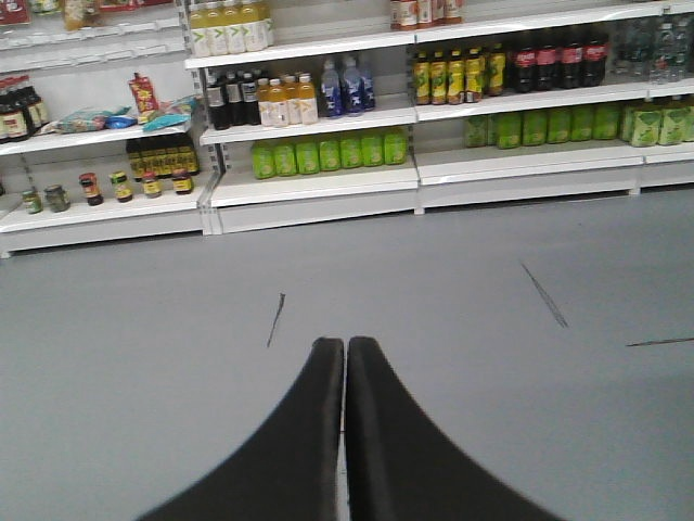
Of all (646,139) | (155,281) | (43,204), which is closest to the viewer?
(155,281)

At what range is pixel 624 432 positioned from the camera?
1.21 meters

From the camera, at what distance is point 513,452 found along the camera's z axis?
1.20 meters

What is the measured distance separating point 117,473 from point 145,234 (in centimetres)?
129.2

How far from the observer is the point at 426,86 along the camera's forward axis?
224.3 centimetres

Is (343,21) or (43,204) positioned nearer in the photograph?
(343,21)

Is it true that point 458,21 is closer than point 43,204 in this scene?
Yes

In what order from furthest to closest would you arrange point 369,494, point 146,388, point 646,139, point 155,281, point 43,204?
1. point 43,204
2. point 646,139
3. point 155,281
4. point 146,388
5. point 369,494

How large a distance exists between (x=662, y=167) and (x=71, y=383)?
2.31 metres

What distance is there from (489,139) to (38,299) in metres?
2.01

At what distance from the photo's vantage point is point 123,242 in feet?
7.93

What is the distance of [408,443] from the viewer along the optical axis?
7.6 centimetres

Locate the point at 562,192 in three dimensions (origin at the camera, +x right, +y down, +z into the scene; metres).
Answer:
(0.926, -0.218, 2.290)

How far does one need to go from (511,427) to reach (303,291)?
2.835 feet

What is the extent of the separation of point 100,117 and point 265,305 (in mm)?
1162

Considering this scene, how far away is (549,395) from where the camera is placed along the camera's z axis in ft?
4.38

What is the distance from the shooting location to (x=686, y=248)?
185.0 centimetres

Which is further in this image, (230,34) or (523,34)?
(523,34)

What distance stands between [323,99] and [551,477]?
1675 mm

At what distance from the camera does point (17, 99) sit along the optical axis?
7.505 feet

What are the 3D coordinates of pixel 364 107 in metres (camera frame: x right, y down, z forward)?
(0.088, -0.581, 2.296)

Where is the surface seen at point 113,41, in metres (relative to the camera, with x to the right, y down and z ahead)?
(-1.016, -0.892, 2.387)

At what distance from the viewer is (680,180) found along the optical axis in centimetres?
224.8
